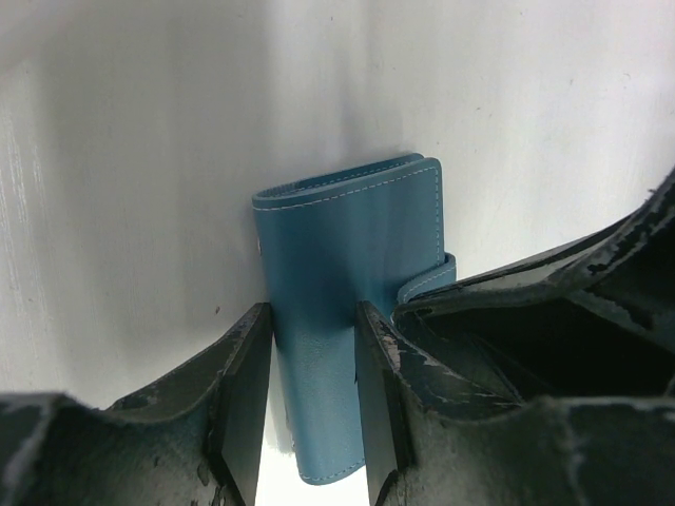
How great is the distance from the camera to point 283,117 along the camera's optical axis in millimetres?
143

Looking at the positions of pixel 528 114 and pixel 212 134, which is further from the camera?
pixel 528 114

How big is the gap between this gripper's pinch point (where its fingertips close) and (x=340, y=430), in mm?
45

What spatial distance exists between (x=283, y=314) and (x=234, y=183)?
0.043m

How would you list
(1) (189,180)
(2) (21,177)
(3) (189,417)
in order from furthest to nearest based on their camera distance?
(1) (189,180) > (2) (21,177) > (3) (189,417)

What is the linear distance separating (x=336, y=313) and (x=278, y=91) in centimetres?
7.2

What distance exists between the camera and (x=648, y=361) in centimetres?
7.6

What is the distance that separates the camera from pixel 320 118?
0.495ft

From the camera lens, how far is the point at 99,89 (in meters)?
0.110

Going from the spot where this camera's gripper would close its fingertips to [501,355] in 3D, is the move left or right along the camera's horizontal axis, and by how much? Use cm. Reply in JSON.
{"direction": "right", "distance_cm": 4.8}

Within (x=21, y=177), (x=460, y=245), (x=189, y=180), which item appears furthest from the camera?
(x=460, y=245)

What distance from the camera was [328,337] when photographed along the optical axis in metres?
0.146

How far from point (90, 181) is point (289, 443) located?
11.5 cm

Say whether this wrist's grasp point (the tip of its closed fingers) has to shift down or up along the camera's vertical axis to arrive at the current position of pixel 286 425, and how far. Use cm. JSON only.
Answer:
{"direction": "down", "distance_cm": 4.5}

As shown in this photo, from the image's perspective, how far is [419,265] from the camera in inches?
6.41

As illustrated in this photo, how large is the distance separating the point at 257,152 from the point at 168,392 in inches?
3.30

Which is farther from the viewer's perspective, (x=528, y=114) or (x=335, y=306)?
(x=528, y=114)

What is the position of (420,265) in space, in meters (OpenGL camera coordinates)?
(0.029, -0.004, -0.163)

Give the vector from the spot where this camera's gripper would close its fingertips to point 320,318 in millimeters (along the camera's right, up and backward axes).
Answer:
(3, -2, 6)

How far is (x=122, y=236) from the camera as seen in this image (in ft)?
0.394

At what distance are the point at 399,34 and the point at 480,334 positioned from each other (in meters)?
0.112

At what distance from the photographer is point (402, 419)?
0.213 ft

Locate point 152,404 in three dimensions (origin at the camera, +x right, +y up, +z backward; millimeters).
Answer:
(-29, -23, -69)

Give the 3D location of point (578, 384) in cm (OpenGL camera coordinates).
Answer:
(4.9, -2.7, -9.4)

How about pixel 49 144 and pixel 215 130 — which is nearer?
pixel 49 144

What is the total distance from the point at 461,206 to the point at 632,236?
0.462 feet

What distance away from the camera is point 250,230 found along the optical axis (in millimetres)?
143
